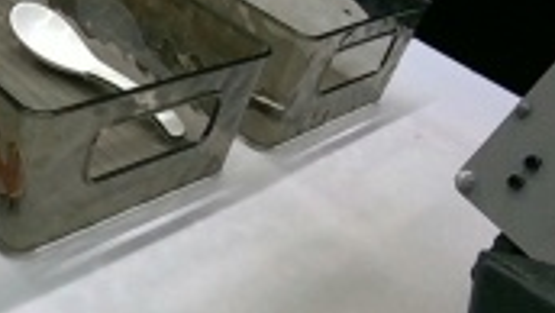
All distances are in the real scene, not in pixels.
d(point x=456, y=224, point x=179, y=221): 17.8 centimetres
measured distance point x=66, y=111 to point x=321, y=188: 19.6 centimetres
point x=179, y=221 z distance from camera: 35.3 centimetres
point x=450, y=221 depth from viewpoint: 44.4 centimetres
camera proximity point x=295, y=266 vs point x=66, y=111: point x=66, y=111
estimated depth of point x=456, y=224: 44.4 centimetres
